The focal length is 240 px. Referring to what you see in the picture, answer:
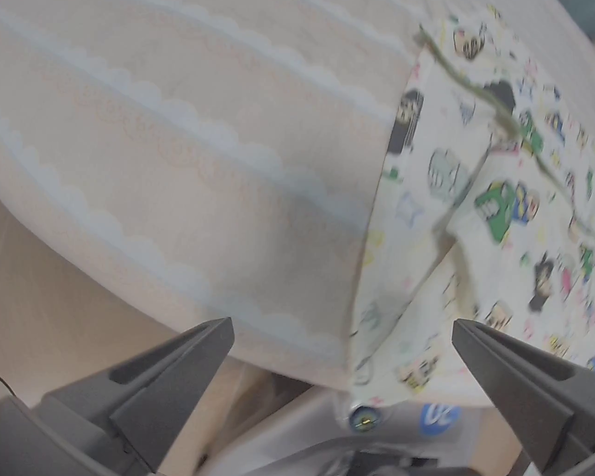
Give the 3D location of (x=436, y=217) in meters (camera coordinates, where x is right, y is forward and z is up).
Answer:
(0.094, 0.145, 0.013)

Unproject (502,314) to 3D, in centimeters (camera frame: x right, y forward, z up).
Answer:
(16.2, 14.9, -6.9)

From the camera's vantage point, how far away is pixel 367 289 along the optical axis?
0.136m

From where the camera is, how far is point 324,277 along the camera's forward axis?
134mm

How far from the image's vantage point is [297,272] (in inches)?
5.21

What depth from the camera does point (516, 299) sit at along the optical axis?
0.151m

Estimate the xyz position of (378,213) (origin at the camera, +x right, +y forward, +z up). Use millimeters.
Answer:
(49, 139, 14)

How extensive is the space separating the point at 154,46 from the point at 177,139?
0.080m

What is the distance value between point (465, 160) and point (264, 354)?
0.645 ft

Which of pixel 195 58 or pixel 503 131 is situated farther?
pixel 503 131

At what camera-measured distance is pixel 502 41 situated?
0.178 metres

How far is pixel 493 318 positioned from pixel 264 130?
0.711 feet

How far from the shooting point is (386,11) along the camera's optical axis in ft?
0.498

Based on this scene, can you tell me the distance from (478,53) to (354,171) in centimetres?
21.3

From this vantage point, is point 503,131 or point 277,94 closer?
point 277,94

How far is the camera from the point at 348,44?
14.4 centimetres

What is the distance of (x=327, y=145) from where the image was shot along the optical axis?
0.451 ft

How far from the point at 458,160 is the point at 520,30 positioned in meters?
0.368

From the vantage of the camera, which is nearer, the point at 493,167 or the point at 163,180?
the point at 163,180

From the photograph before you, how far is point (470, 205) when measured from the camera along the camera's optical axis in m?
0.146

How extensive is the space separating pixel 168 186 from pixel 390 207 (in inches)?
5.11
